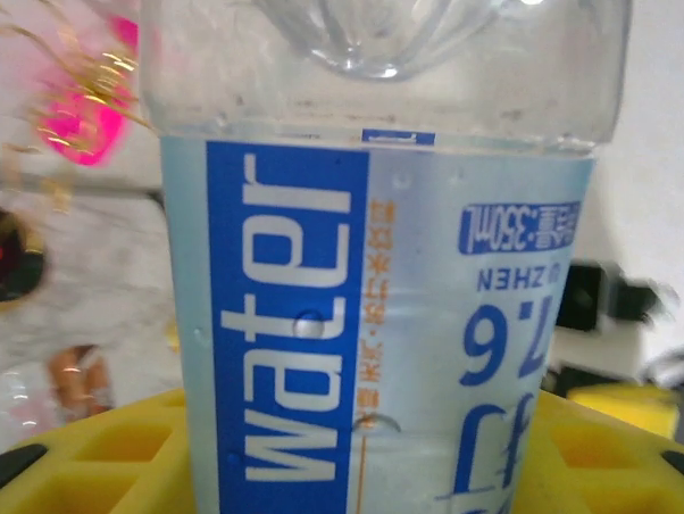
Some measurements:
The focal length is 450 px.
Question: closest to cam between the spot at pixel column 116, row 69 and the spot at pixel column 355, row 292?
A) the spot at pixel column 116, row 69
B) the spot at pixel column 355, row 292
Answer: B

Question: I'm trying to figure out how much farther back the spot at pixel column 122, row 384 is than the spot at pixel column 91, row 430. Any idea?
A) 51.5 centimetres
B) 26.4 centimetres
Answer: A

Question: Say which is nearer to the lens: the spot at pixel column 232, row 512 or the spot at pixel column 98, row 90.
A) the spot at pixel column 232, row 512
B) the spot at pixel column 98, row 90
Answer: A

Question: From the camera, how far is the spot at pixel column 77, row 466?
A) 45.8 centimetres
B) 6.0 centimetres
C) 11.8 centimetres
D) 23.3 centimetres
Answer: B

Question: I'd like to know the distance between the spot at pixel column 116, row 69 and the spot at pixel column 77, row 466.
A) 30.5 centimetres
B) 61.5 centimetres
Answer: B

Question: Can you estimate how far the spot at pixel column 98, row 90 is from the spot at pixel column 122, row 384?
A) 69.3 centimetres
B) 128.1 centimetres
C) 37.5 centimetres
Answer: C

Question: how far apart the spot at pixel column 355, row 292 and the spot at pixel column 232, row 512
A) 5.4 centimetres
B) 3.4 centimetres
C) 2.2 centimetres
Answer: B

